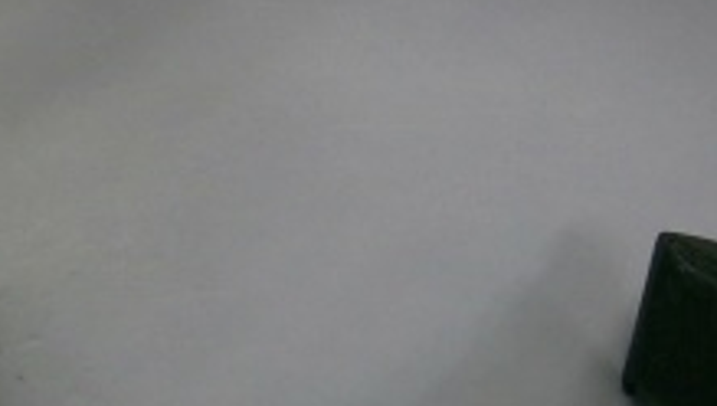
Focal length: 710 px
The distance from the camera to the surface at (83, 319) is 0.10 meters.
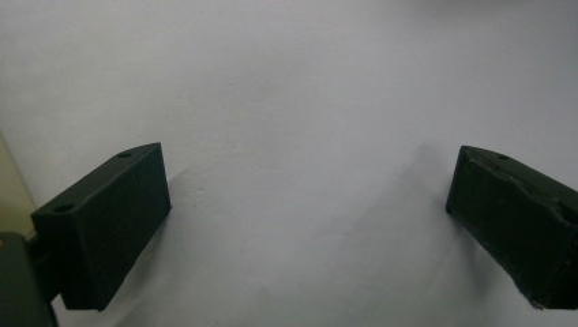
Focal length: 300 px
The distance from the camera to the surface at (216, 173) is 0.10 meters.
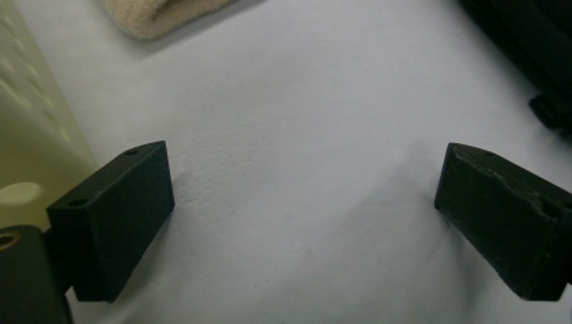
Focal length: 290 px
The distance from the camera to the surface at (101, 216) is 0.06 meters.
